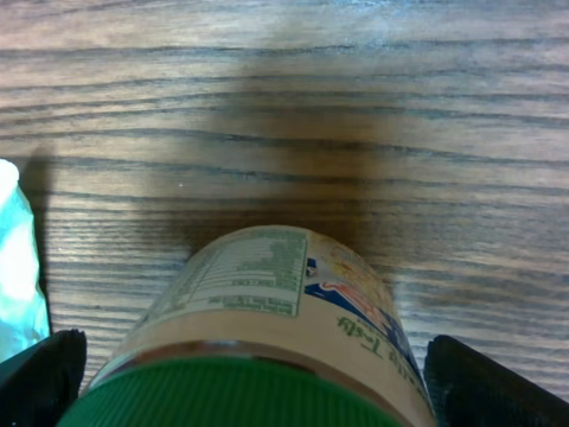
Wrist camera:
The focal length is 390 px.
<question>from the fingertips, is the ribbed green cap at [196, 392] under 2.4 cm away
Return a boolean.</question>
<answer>False</answer>
